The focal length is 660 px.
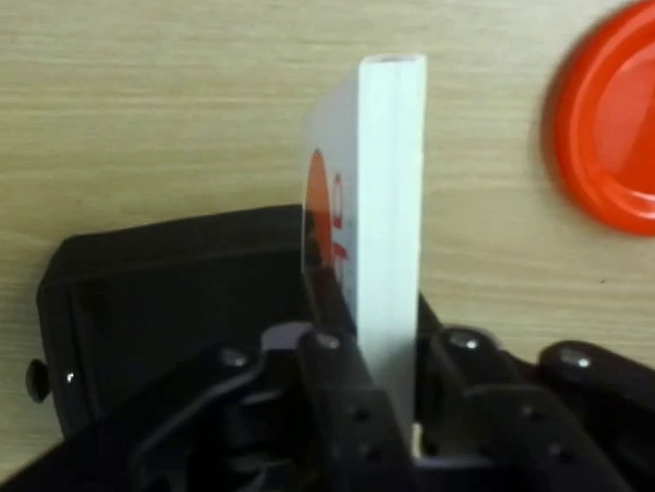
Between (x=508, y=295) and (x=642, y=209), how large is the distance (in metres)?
0.090

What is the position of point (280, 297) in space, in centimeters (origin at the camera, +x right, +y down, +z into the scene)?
(-2.8, 3.0, 39.0)

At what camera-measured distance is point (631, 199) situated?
0.412 m

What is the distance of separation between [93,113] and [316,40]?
0.125m

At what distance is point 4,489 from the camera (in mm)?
84

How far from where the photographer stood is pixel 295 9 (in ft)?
1.131

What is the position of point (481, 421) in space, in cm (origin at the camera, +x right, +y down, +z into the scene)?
(2.3, 2.7, 10.5)

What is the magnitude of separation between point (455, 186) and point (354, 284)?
26.5 centimetres

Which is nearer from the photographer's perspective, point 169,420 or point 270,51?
point 169,420

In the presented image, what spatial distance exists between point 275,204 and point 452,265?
0.379 ft

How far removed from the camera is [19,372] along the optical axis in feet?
1.243

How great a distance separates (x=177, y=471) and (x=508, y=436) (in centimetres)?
4.9

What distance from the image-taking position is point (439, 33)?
0.364 meters

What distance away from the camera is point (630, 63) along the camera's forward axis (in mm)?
388

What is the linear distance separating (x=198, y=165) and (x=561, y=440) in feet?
0.958

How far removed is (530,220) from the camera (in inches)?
16.23

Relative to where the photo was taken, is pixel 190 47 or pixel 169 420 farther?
pixel 190 47

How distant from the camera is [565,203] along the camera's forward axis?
413 millimetres

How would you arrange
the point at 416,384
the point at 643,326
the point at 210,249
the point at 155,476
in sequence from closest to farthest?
1. the point at 155,476
2. the point at 416,384
3. the point at 210,249
4. the point at 643,326

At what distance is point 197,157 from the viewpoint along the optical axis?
14.13 inches

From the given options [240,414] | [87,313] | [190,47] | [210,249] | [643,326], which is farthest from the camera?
[643,326]

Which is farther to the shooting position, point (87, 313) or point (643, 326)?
point (643, 326)

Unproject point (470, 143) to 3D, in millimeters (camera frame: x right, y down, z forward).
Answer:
(80, -58, 389)
